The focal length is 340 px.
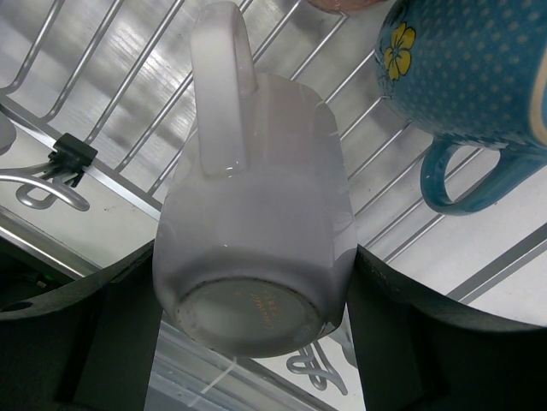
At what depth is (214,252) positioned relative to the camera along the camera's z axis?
0.321 feet

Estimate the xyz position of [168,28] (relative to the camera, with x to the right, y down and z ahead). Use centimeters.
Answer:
(-6.8, -11.7, 21.7)

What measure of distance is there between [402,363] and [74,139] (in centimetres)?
19.3

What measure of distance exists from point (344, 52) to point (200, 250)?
18.7 cm

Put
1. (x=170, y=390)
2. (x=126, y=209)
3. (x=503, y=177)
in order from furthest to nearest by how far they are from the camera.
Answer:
1. (x=170, y=390)
2. (x=126, y=209)
3. (x=503, y=177)

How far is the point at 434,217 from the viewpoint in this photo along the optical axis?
0.288 metres

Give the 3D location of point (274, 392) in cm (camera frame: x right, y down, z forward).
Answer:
(0.3, 21.3, 38.3)

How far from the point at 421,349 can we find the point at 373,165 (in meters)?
0.210

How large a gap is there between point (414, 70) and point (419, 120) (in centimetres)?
2.7

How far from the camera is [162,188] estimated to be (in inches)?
10.51

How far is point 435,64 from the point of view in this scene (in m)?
0.129

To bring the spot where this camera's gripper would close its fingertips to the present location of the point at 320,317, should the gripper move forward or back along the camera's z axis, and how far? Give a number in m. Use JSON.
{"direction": "back", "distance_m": 0.041}

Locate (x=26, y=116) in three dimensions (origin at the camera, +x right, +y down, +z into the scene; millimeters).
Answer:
(-130, -48, 175)

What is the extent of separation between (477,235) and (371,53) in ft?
0.612

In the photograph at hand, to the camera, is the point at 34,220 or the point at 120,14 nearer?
the point at 120,14

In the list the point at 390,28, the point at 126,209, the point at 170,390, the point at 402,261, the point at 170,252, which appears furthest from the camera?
the point at 170,390

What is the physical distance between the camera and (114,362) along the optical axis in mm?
93

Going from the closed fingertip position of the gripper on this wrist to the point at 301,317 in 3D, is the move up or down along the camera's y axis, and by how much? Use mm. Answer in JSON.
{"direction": "down", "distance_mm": 18}

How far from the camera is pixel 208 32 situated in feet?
0.314

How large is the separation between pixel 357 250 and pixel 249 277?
5.0 cm

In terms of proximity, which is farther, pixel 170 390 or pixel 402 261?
pixel 170 390

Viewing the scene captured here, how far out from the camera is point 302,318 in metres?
0.110

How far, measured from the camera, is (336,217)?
115mm

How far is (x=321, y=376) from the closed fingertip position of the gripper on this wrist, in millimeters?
105

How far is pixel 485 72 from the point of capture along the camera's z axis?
0.108 m

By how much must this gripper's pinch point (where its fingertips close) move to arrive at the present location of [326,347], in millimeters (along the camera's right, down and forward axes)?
(64, 130, 205)

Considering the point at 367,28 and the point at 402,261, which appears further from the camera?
the point at 402,261
